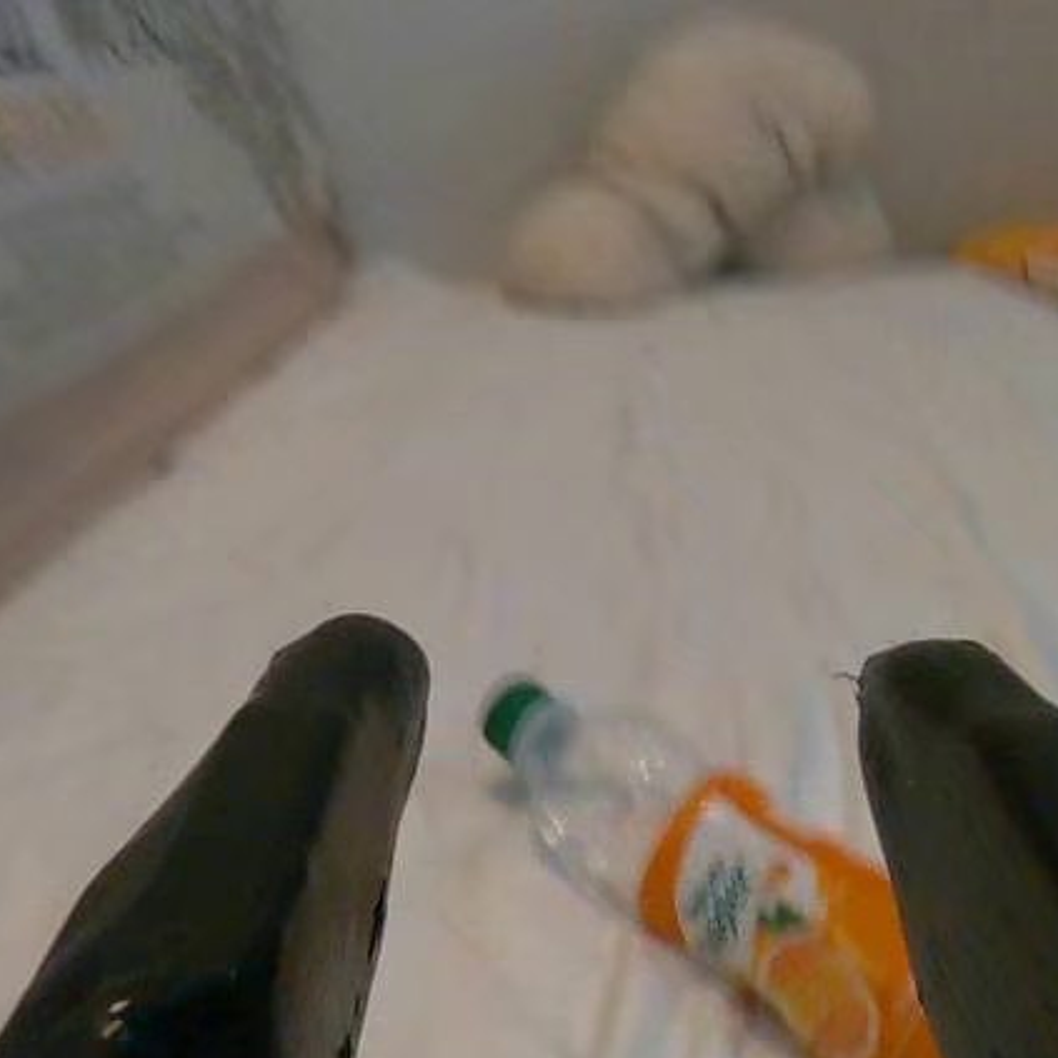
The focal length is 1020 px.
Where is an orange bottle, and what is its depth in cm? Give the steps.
Pixel: (749, 904)
Edges: (675, 949), (784, 812)
Span in pixels = sqrt((784 - 675)^2 + (949 - 812)^2) = 175 px
True span: about 5.3 cm
Depth = focal length * true span / span in pixels = 1020 * 5.3 / 175 = 30.9 cm
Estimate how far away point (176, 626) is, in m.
0.496
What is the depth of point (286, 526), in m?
0.597
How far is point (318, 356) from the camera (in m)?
0.880
